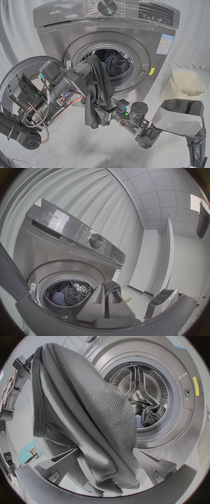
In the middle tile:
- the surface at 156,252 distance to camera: 193 cm
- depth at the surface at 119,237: 122 cm
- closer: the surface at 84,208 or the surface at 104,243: the surface at 104,243
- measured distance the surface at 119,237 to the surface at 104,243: 103 cm
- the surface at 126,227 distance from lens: 139 cm
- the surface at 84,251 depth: 22 cm
